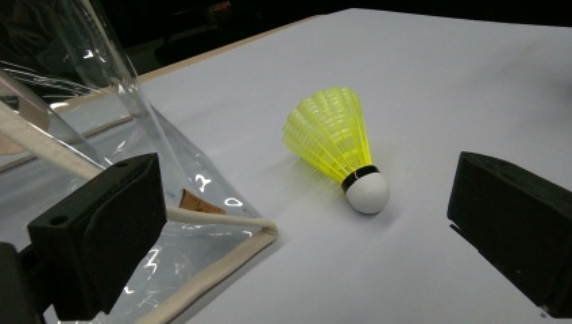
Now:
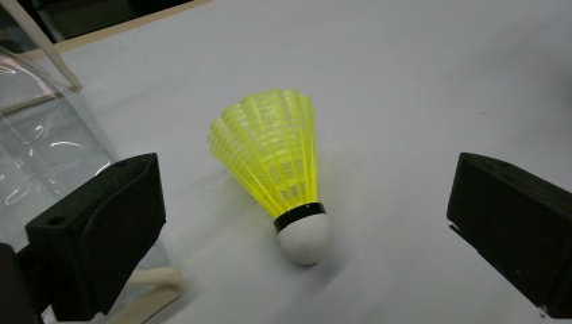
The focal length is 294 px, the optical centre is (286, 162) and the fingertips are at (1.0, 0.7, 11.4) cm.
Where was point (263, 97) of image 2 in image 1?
[328, 92]
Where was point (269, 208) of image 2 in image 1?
[337, 174]
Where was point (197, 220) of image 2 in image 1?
[275, 193]
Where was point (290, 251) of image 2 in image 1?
[358, 201]
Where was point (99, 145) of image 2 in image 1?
[181, 148]
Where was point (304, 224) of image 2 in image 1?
[365, 180]
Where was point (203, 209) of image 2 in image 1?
[278, 186]
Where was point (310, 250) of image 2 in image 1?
[374, 198]
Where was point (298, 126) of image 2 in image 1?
[354, 112]
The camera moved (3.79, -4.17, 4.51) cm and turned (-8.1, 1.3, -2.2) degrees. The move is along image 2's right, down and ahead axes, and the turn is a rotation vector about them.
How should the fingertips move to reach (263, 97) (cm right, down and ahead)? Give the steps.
Same point in image 1: (328, 92)
Lens distortion: small
With the camera's turn undone = (328, 92) rotated by (8.1, -1.3, 2.2) degrees = (327, 48)
Shift in x = 327 - 263 = 64 px
Pixels from centre = 327 - 286 = 41 px
Depth = (focal length · move right - pixels from centre · move ahead) / shift = (294 · 3.79 - 41 · 4.51) / 64 = (1114.26 - 184.91) / 64 = 929.35 / 64 = 14.5 cm
Right of the camera = (x - centre x) · depth / focal length = (263 - 286) · 14.5 / 294 = -1.1 cm
Down from the camera = (y - centre y) · depth / focal length = (97 - 162) · 14.5 / 294 = -3.2 cm
Offset = (right, down, depth) - fingertips = (-1.1, -3.2, 14.5) - (1.0, 0.7, 11.4) = (-2.1, -3.9, 3.1) cm
Would the fingertips close on that exact spot? no
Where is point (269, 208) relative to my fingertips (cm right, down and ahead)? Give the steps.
Same point in image 1: (337, 174)
Lens distortion: small
With the camera's turn undone = (337, 174) rotated by (8.1, -1.3, 2.2) degrees = (331, 134)
Shift in y = 134 - 208 = -74 px
Pixels from centre = 134 - 162 = -28 px
Depth = (focal length · move down - pixels from centre · move ahead) / shift = (294 · (-4.17) - (-28) · 4.51) / (-74) = (-1225.98 - (-126.28)) / (-74) = -1099.7 / (-74) = 14.9 cm
Right of the camera = (x - centre x) · depth / focal length = (269 - 286) · 14.9 / 294 = -0.9 cm
Down from the camera = (y - centre y) · depth / focal length = (208 - 162) · 14.9 / 294 = 2.3 cm
Offset = (right, down, depth) - fingertips = (-0.9, 2.3, 14.9) - (1.0, 0.7, 11.4) = (-1.9, 1.6, 3.5) cm
Would the fingertips close on that exact spot? no
